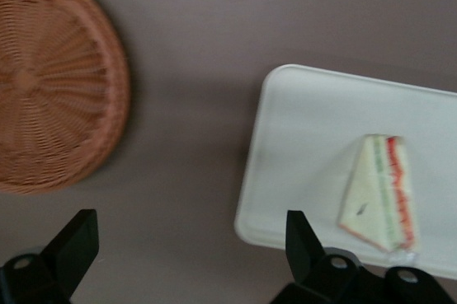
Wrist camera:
Q: Estimate how much forward motion is left before the fingertips come level with the tray at pixel 307,123. Tell me briefly.
A: Something like 269 millimetres.
Q: Do I correct left or right to get aligned with the tray at pixel 307,123? Answer in a sentence.
A: That's right.
